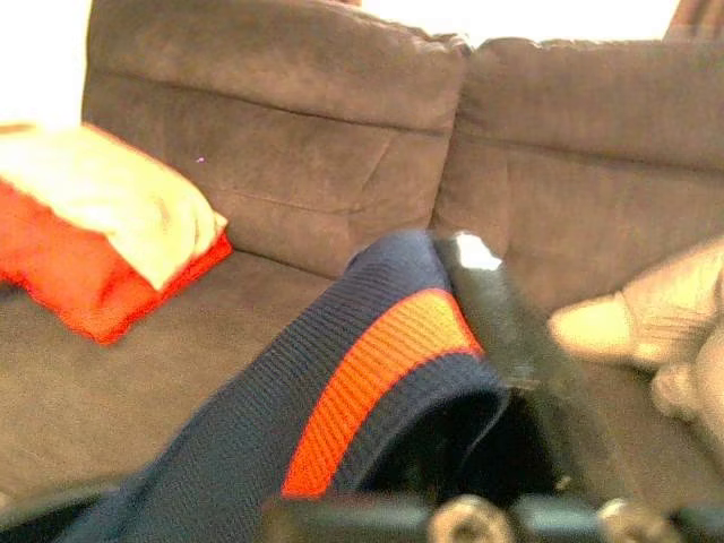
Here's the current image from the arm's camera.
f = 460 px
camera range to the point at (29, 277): 0.713 m.
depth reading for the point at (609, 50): 0.766 m.
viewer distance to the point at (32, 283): 0.715 m.
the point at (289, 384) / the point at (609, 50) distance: 0.900 m.
